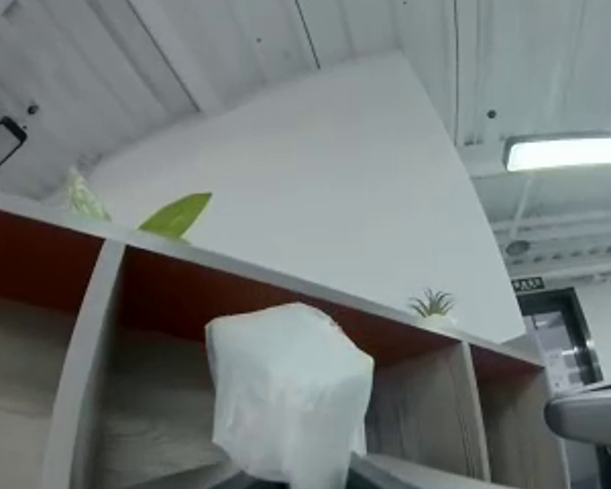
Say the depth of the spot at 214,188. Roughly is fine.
Around 115 centimeters.
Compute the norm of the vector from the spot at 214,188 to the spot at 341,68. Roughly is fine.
Around 91 centimeters.
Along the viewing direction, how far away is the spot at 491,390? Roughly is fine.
Around 43 centimeters.
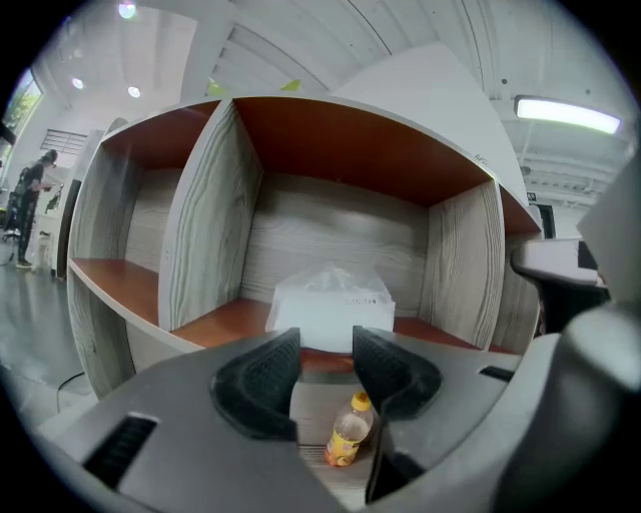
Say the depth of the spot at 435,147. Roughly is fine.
Around 11 centimeters.
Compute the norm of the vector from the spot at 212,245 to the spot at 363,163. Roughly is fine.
Around 20 centimeters.
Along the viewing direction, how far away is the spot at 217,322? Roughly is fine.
Around 12 centimeters.
